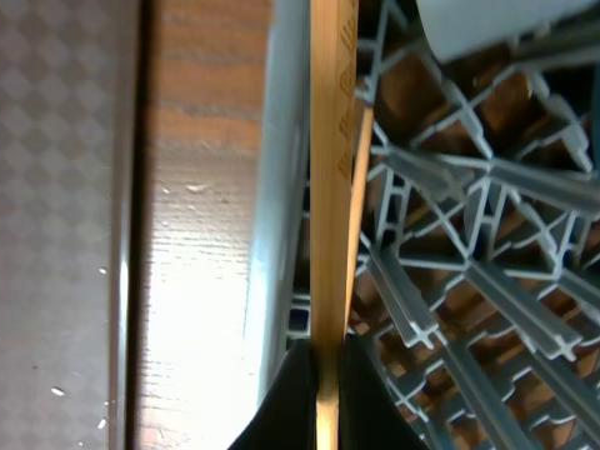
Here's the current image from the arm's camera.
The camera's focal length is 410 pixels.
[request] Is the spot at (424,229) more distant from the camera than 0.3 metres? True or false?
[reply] false
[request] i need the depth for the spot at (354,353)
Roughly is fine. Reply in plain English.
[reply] Depth: 0.09 metres.
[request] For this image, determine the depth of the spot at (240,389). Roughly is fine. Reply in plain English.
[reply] Roughly 0.25 metres from the viewpoint.
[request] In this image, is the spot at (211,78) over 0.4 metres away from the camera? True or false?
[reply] false
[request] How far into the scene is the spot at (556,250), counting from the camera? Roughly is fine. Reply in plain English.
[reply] Maybe 0.21 metres.
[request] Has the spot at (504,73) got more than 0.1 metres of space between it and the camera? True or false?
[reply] true
